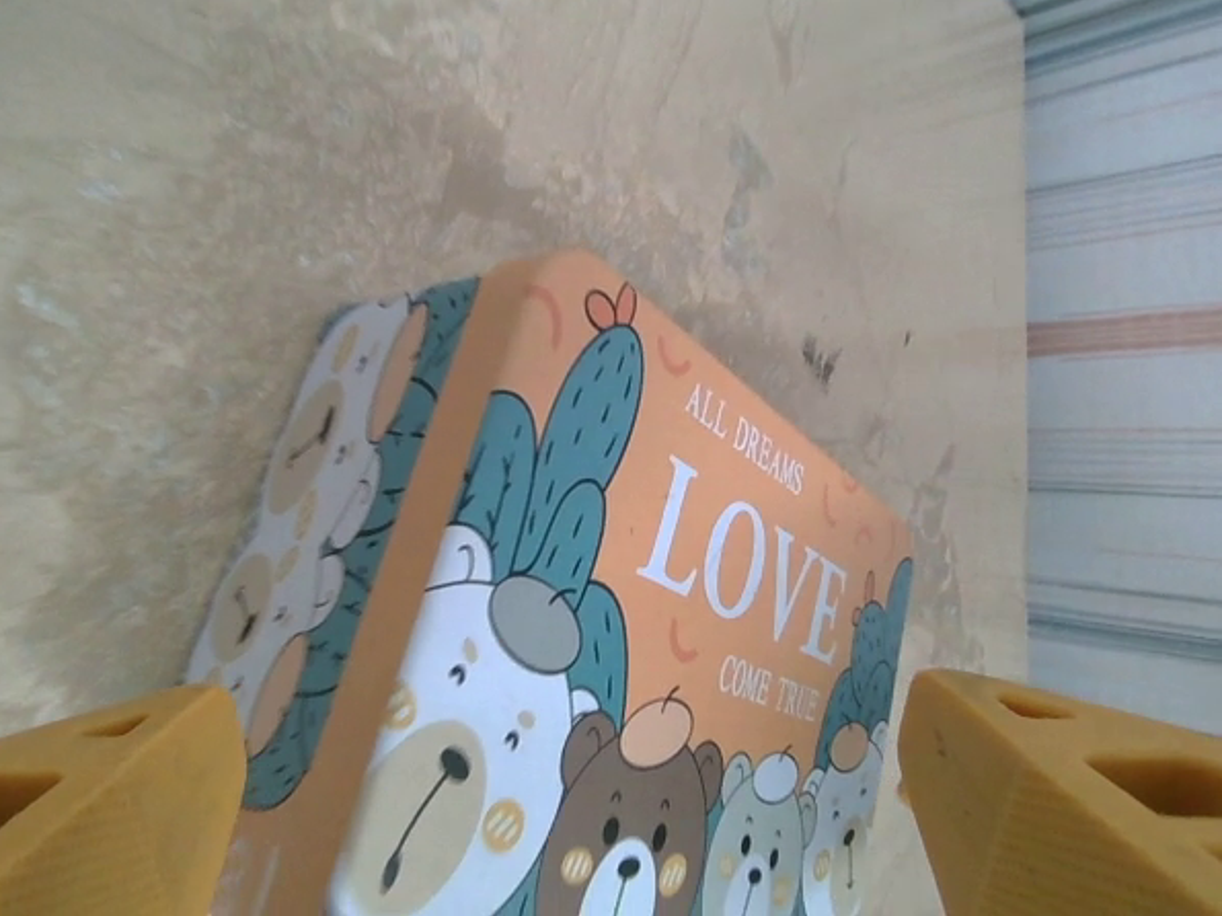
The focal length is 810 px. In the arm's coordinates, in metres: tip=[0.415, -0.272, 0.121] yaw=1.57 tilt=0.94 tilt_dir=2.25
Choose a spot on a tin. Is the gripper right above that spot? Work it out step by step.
Tin: at (730, 549)
Where the gripper would land: (389, 671)
Gap right in the image ≈ 0.081 m
Gap up in the image ≈ 0.013 m
Image right, in the arm's axes = (cos(yaw), sin(yaw)) = (cos(1.57), sin(1.57)) = (0.001, 1.000)
Image up, in the arm's axes = (-sin(yaw), cos(yaw)) = (-1.000, 0.001)
Move = gap right × image right + gap up × image up = 0.081 × (0.001, 1.000) + 0.013 × (-1.000, 0.001) = (-0.013, 0.081) m
Goal = tip + move = (0.415, -0.272) + (-0.013, 0.081) = (0.402, -0.191) m
Distance to move = √((-0.013)² + 0.081²) = 0.082 m
Lined up (within 0.02 m)? 0.082 ≥ 0.02, so no
